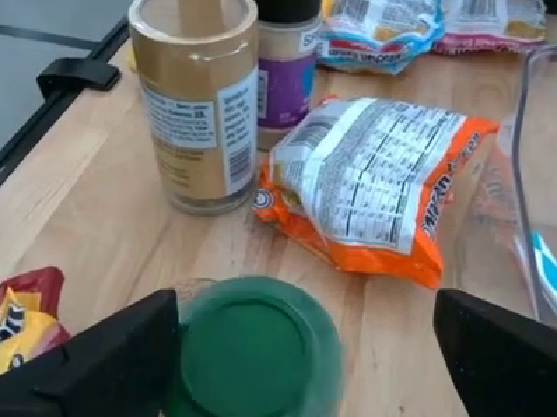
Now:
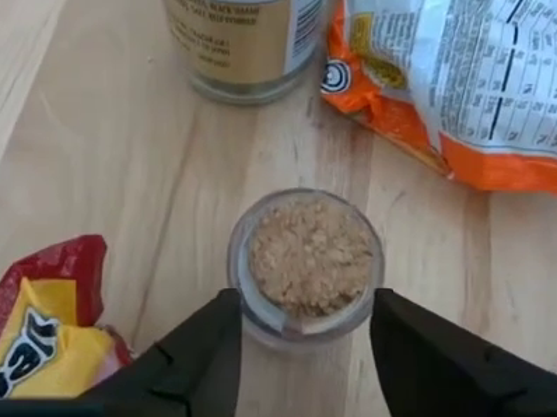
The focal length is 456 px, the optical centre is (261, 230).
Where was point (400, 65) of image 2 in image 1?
[297, 191]
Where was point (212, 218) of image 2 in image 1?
[167, 283]
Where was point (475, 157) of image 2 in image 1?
[341, 248]
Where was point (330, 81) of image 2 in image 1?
[258, 202]
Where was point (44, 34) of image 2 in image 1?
[81, 166]
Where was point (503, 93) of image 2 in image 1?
[352, 206]
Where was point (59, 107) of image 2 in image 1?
[81, 209]
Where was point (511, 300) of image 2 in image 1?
[373, 352]
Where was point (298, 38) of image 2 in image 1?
[232, 172]
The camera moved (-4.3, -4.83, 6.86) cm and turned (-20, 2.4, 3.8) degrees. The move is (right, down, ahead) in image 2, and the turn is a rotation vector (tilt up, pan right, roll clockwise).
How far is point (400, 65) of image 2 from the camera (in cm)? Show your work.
Match in image 1: (297, 191)
Lens distortion: small
Without the rotation = (297, 191) rotated by (20, -2.4, -3.8) degrees = (272, 17)
Shift in x = 272 - 400 = -128 px
Pixels from centre = 272 - 261 = 11 px
Depth = (focal length * move right - pixels from centre * move ahead) / shift = (456 * (-4.3) - 11 * 6.86) / (-128) = (-1960.8 - 75.46) / (-128) = -2036.26 / (-128) = 15.9 cm
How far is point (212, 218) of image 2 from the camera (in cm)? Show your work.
Match in image 1: (167, 283)
Lens distortion: small
Without the rotation = (167, 283) rotated by (20, -2.4, -3.8) degrees = (143, 129)
Shift in y = 129 - 218 = -89 px
Pixels from centre = 129 - 230 = -101 px
Depth = (focal length * move down - pixels from centre * move ahead) / shift = (456 * (-4.83) - (-101) * 6.86) / (-89) = (-2202.48 - (-692.86)) / (-89) = -1509.62 / (-89) = 17.0 cm
